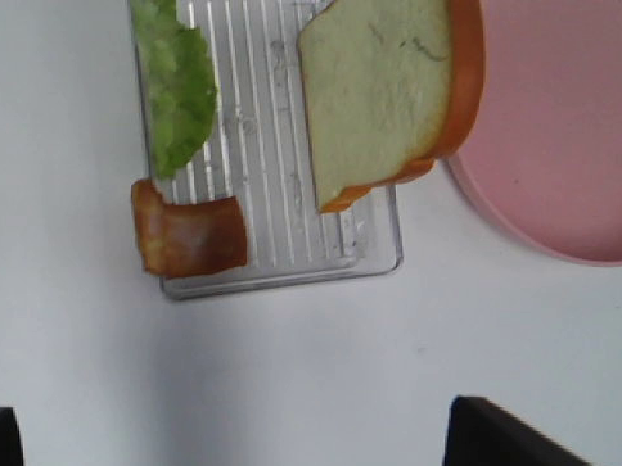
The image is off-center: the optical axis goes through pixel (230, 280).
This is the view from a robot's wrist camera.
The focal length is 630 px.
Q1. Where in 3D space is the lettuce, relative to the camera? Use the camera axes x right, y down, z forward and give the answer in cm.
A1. (-3.2, -12.7, 36.3)

